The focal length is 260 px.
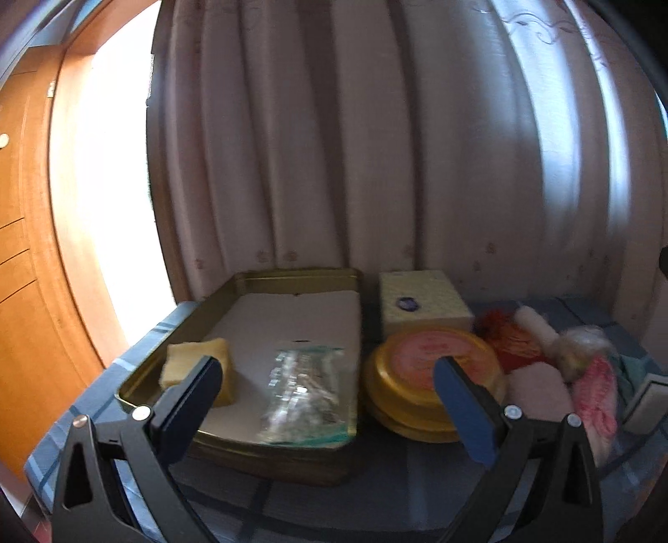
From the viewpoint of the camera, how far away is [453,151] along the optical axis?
0.27 m

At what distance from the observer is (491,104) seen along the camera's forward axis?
21.6cm

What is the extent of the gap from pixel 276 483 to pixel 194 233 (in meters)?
0.35

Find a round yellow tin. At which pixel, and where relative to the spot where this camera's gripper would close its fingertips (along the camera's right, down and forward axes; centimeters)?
(413,376), offset (6.1, 2.8, 3.2)

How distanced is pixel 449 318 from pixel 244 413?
209 millimetres

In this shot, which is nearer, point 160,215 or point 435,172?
point 435,172

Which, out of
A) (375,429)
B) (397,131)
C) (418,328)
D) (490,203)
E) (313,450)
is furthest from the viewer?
(490,203)

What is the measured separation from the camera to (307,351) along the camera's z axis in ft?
0.76

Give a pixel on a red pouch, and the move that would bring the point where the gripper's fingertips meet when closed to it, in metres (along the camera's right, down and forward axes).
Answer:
(507, 338), offset (0.185, 0.019, 0.079)

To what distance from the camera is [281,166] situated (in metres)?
0.29

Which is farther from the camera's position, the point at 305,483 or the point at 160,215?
the point at 160,215

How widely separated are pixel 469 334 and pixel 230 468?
0.22 metres

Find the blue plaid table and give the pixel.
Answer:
(125, 371)

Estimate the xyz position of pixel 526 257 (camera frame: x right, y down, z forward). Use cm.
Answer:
(31.2, -4.4, 30.7)

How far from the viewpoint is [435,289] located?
0.914 ft

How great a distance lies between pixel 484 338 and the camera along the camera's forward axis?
243mm

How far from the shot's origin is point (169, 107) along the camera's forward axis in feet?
1.04

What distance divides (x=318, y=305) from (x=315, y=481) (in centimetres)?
25.0

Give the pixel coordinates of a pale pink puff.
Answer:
(538, 393)

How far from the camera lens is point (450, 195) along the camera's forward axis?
0.967 feet

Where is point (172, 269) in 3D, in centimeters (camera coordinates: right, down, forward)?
(-31.6, -3.4, 45.5)

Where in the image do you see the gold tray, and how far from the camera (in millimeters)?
(292, 282), 394 millimeters

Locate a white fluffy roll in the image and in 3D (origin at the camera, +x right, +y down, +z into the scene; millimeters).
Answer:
(538, 326), at (255, 48, 225)
